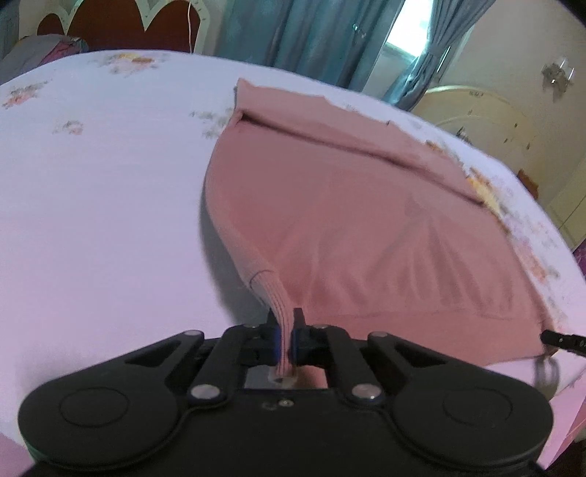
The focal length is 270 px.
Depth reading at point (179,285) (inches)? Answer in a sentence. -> The range from the camera to point (179,285) is 6 inches.
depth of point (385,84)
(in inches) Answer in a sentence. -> Looking through the camera, point (385,84) is about 54 inches away.
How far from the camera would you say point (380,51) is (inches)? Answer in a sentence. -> Along the camera's viewing axis, point (380,51) is 44 inches out.
